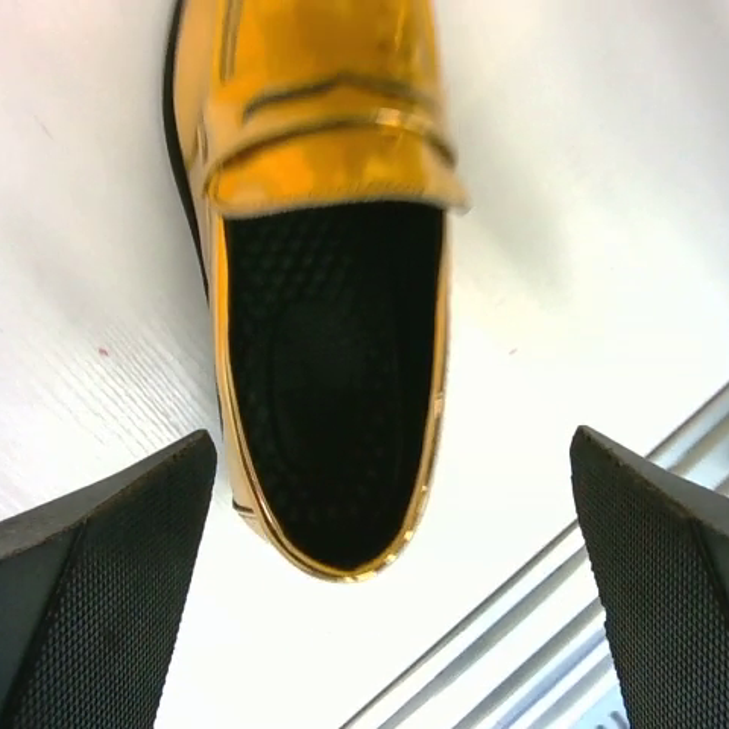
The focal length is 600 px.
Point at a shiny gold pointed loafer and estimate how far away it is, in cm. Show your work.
Pixel: (310, 145)
Edges: (210, 300), (448, 259)
Apparent size = sqrt((448 - 210)**2 + (300 - 259)**2) = 242 px
Real size ~ 7.7 cm
Depth = focal length * real size / apparent size = 600 * 7.7 / 242 = 19.1 cm
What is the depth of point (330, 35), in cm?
19.4
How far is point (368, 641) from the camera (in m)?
0.290
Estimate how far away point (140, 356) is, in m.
0.247
